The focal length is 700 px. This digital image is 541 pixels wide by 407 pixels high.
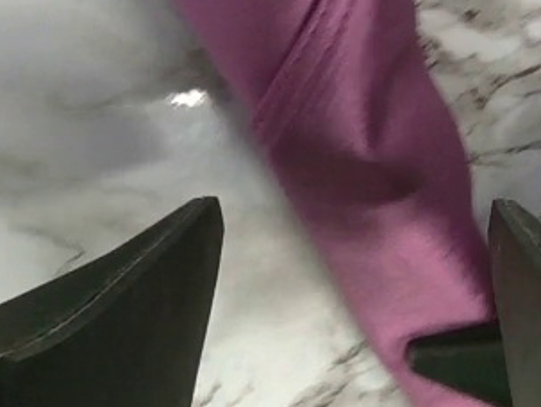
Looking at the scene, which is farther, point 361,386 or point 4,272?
point 361,386

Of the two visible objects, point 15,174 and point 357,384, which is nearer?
point 15,174

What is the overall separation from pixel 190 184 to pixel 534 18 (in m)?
0.110

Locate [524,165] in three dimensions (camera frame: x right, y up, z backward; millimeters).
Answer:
(84, 12, -223)

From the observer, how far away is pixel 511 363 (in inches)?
4.96

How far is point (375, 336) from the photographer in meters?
0.205

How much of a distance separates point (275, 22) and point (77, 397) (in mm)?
80

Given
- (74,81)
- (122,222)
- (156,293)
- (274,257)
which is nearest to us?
(156,293)

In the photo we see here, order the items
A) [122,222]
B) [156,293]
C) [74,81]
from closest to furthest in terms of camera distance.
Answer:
[156,293], [74,81], [122,222]

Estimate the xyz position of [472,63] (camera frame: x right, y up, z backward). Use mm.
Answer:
(58, 40, -193)

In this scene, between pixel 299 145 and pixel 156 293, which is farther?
pixel 299 145

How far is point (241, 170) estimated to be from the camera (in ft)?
0.589

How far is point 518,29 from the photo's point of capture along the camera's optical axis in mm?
194

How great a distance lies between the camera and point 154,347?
0.114 m

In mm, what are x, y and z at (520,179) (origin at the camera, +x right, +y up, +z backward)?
(84, 8, -226)

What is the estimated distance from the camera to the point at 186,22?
0.505ft

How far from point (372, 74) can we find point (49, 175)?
73 millimetres

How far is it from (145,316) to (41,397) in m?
0.031

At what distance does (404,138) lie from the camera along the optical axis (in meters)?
0.158

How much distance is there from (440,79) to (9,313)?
0.134m

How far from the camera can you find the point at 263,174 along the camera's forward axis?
18.3cm

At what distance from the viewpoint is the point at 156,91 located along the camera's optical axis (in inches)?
6.29
